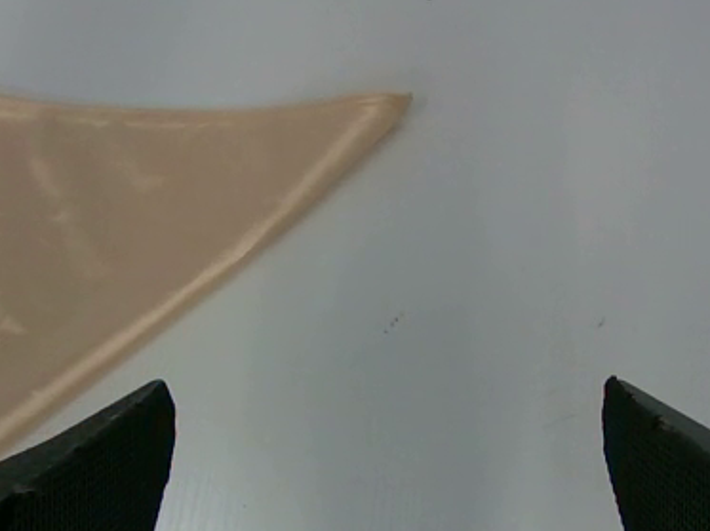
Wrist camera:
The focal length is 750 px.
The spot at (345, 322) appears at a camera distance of 390 mm.
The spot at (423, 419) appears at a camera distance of 370 mm.
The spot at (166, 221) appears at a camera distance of 419 mm.
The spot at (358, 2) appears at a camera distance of 453 mm.
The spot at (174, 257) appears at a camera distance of 411 mm.
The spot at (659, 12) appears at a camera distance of 428 mm.
